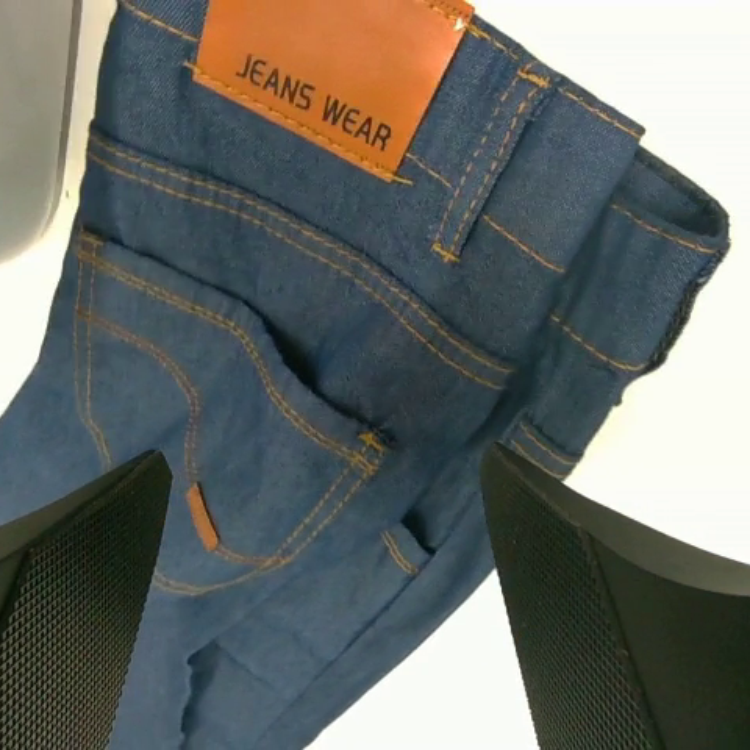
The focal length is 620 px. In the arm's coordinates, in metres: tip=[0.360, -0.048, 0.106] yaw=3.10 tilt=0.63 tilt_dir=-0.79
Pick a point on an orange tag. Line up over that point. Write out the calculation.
Orange tag: pixel (346, 74)
Spot straight below the gripper: (415, 366)
Offset right in the image: about -0.024 m
Offset up in the image: about 0.084 m
Image right, in the arm's axes = (cos(yaw), sin(yaw)) = (cos(3.10), sin(3.10)) = (-0.999, 0.042)
Image up, in the arm's axes = (-sin(yaw), cos(yaw)) = (-0.042, -0.999)
Move = offset right * image right + offset up * image up = -0.024 * (-0.999, 0.042) + 0.084 * (-0.042, -0.999) = (0.020, -0.085) m
Target = tip + move = (0.360, -0.048) + (0.020, -0.085) = (0.380, -0.133) m
Length of the move = sqrt(0.020^2 + (-0.085)^2) = 0.087 m
Lined up to begin with (within 0.02 m)? 0.087 >= 0.02, so no
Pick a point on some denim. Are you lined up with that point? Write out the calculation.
Denim: pixel (321, 332)
Spot straight below the gripper: (415, 366)
Offset right in the image: about -0.040 m
Offset up in the image: about 0.000 m
Image right, in the arm's axes = (cos(yaw), sin(yaw)) = (cos(3.10), sin(3.10)) = (-0.999, 0.042)
Image up, in the arm's axes = (-sin(yaw), cos(yaw)) = (-0.042, -0.999)
Move = offset right * image right + offset up * image up = -0.040 * (-0.999, 0.042) + 0.000 * (-0.042, -0.999) = (0.040, -0.002) m
Target = tip + move = (0.360, -0.048) + (0.040, -0.002) = (0.400, -0.050) m
Length of the move = sqrt(0.040^2 + (-0.002)^2) = 0.040 m
Lined up (within 0.02 m)? 0.040 >= 0.02, so no
